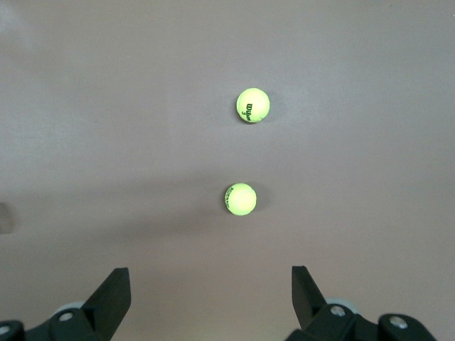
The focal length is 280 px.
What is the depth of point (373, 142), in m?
0.607
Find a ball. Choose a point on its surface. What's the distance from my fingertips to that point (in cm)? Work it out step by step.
Where the fingertips would meet: at (210, 271), depth ≈ 16.4 cm
Ball: at (253, 103), depth ≈ 53.4 cm
Forward = object depth − fingertip depth = 53.4 − 16.4 = 37.0 cm
Right of the fingertips ≈ 5.8 cm
Down from the fingertips ≈ -19.2 cm
Straight-line distance = √(forward² + right² + down²) = √(37.0² + 5.8² + (-19.2)²) = 42.1 cm
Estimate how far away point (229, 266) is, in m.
0.643
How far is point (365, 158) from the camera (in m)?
0.611
